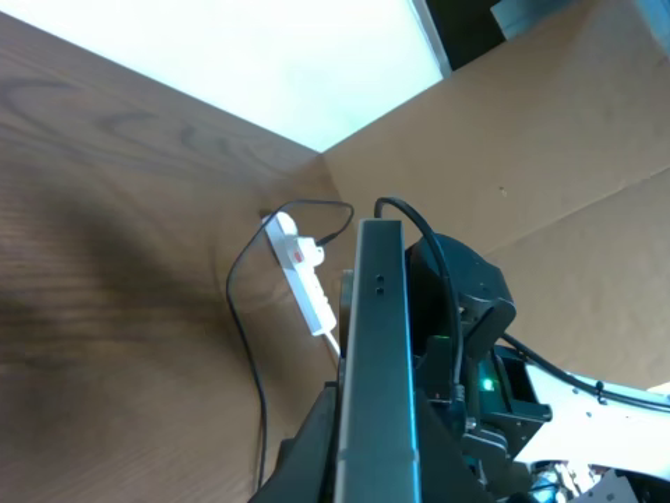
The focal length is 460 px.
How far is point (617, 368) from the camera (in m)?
0.955
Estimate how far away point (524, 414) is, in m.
0.294
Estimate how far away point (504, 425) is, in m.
0.289
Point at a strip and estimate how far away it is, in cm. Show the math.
Pixel: (302, 273)
Endpoints: (281, 213), (333, 327)
Size in the image = sqrt((333 - 281)**2 + (327 - 213)**2) = 125 px
Real size ~ 20.3 cm
Depth = focal length * real size / size in the image = 460 * 20.3 / 125 = 74.7 cm
